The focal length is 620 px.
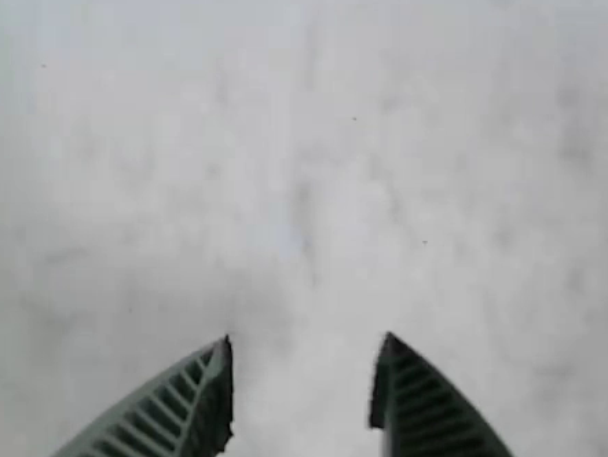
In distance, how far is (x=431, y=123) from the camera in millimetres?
149

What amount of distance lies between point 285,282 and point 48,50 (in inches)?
3.17

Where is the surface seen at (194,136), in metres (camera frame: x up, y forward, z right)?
(0.022, 0.148, -0.026)

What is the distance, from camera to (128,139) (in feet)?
0.487

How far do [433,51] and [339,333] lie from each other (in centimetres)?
6.9

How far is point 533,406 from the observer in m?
0.147

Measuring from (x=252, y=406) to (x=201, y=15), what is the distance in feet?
0.307

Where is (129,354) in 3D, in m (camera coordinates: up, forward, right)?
(-0.030, 0.145, -0.041)

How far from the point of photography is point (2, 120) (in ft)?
0.487

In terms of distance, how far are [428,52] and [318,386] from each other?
0.268 ft

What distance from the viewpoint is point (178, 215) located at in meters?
0.147

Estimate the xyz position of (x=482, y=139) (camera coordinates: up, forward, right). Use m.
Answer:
(0.020, 0.149, 0.041)

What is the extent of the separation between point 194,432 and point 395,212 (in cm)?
7.1

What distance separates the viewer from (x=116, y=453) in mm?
94

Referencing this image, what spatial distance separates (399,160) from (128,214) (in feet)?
0.215

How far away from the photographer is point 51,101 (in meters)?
0.149

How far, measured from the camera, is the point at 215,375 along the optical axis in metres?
0.115

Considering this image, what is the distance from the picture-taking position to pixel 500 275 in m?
0.148
